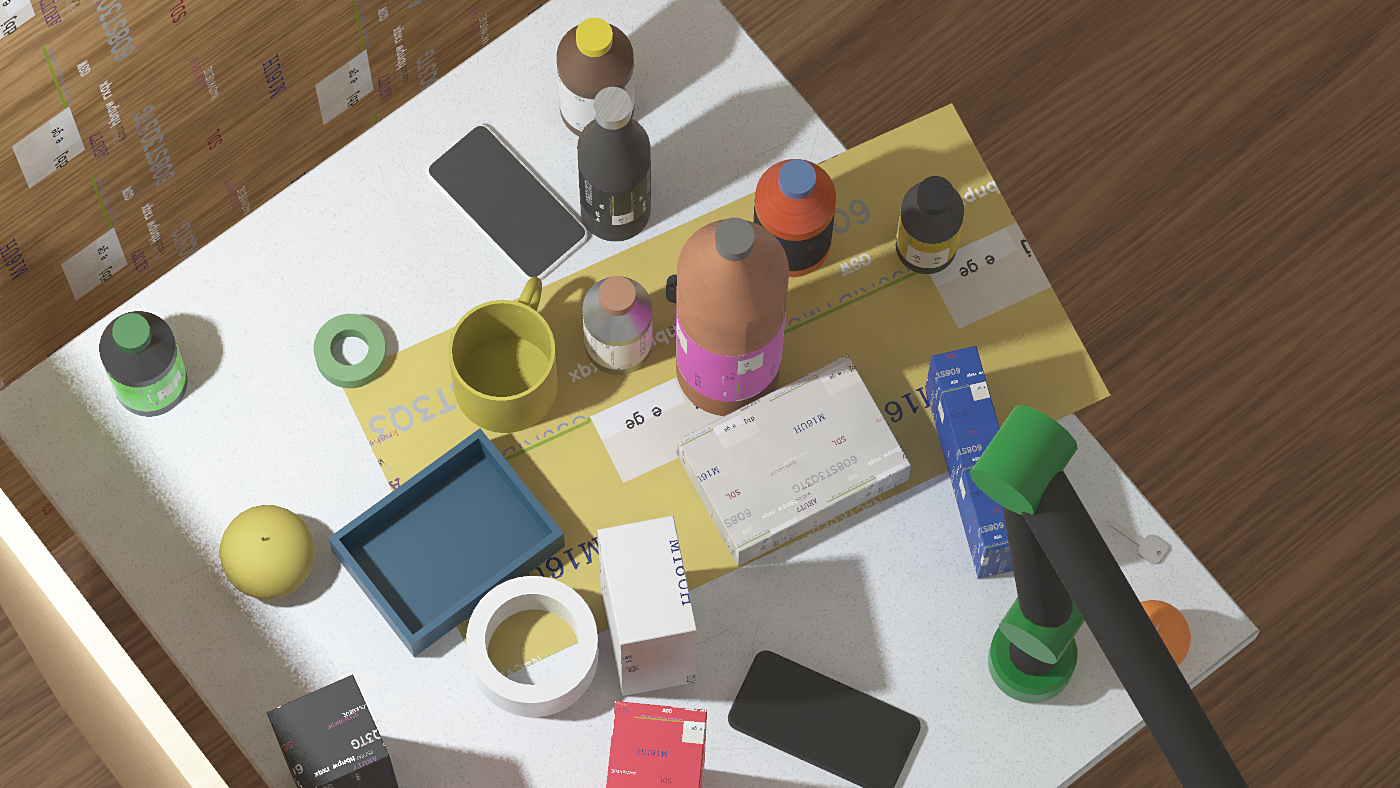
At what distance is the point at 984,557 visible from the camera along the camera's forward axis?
319.6 centimetres

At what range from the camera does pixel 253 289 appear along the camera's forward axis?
333.3cm

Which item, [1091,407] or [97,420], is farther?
[1091,407]

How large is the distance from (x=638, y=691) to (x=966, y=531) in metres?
0.302

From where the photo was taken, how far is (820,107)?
436.6cm

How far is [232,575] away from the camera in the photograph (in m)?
3.201

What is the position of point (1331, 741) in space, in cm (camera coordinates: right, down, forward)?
(66.2, 36.4, 414.5)

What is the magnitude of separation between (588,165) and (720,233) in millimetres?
232

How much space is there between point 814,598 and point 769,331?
0.828ft

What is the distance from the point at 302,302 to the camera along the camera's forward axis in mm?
3330

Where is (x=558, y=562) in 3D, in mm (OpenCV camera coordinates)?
(-117, 139, 3259)

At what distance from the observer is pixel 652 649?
3.100 m

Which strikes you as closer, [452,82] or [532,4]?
[452,82]

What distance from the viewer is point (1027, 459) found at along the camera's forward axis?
278.7cm

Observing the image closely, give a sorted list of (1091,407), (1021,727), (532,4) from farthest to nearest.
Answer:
(1091,407) → (532,4) → (1021,727)

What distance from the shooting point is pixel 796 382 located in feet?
10.712

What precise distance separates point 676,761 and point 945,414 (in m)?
0.409

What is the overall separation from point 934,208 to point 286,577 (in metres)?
0.607

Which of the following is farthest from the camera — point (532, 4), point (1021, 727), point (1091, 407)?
point (1091, 407)

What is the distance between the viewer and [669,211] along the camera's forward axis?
335.9cm

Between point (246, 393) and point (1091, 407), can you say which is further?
point (1091, 407)

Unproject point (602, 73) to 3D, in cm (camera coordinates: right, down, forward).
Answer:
(-8.1, -26.5, 326.6)

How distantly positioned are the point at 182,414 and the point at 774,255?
21.74 inches
